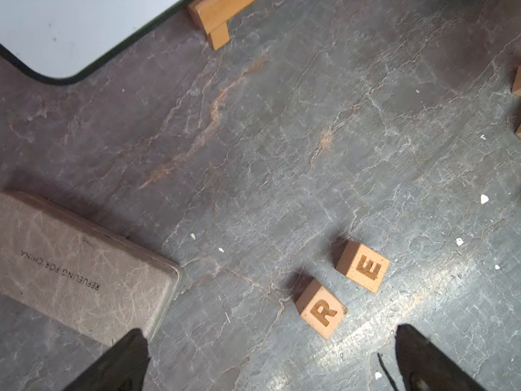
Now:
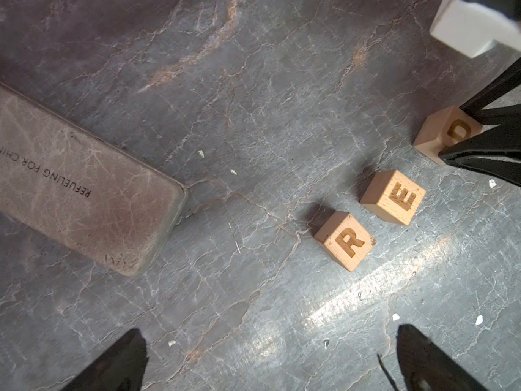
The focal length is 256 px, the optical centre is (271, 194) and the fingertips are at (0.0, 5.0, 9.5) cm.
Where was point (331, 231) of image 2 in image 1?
[306, 303]
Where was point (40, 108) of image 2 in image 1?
[59, 217]
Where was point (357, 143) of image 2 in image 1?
[329, 215]
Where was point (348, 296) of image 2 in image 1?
[331, 357]
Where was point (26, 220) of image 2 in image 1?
[48, 313]
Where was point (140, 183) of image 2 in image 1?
[139, 275]
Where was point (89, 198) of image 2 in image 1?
[98, 291]
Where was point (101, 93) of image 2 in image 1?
[108, 192]
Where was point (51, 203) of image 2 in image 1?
[67, 298]
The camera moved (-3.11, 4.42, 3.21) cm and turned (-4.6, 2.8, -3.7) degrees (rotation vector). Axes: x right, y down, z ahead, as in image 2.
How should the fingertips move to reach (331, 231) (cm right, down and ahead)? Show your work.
Match in image 1: (306, 303)
Lens distortion: small, but non-square pixels can throw off triangulation
Depth by eye ~ 19.5 cm
Right of the camera = (x - centre x) * depth / focal length = (331 - 271) * 19.5 / 256 = 4.6 cm
Down from the camera = (y - centre y) * depth / focal length = (231 - 194) * 19.5 / 256 = 2.8 cm
From the fingertips = (right, down, depth) - fingertips = (4.6, 2.8, 19.5) - (0.0, 5.0, 9.5) = (4.6, -2.2, 10.0) cm
Would the fingertips close on that exact spot? no
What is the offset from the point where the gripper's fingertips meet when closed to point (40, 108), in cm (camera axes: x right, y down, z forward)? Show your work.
Match in image 1: (59, 217)
Lens distortion: small, but non-square pixels can throw off triangulation
Depth by eye ~ 16.7 cm
Right of the camera ~ -15.1 cm
Down from the camera ~ -5.3 cm
From the fingertips = (right, down, depth) - fingertips = (-15.1, -5.3, 16.7) - (0.0, 5.0, 9.5) = (-15.1, -10.3, 7.2) cm
Would the fingertips close on that exact spot? no
